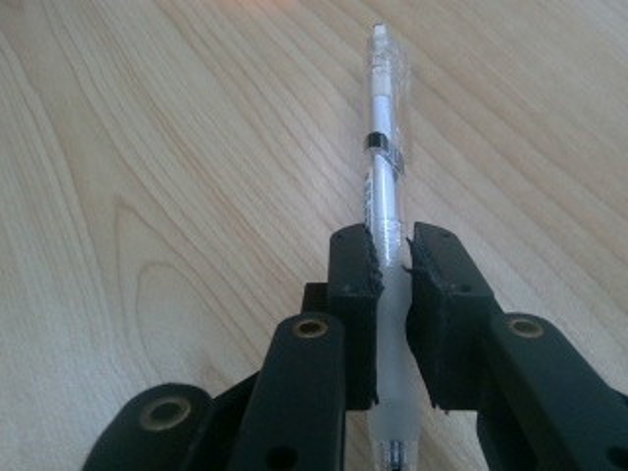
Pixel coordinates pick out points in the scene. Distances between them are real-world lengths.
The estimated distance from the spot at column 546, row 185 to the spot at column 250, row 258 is 0.102 metres.
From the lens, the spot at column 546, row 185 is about 0.137 metres away.
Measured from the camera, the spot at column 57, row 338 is 0.142 metres away.
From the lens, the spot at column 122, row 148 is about 0.173 metres away.
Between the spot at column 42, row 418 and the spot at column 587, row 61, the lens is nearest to the spot at column 42, row 418.
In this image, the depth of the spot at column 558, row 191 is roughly 0.135 metres.
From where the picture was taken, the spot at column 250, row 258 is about 0.143 metres away.
